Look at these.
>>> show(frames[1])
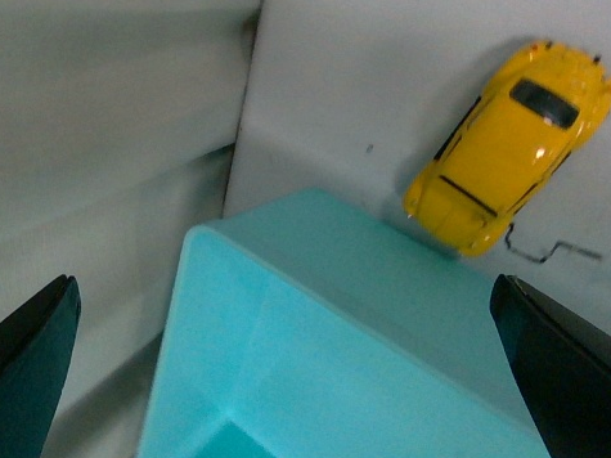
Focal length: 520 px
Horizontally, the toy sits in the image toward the right.
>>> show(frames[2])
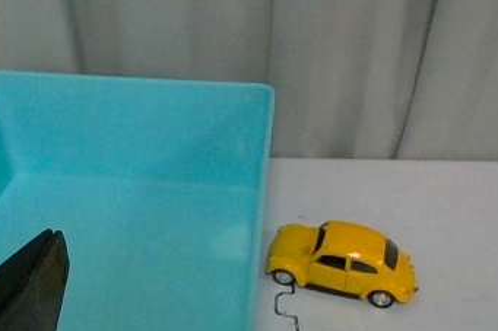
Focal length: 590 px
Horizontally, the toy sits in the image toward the right.
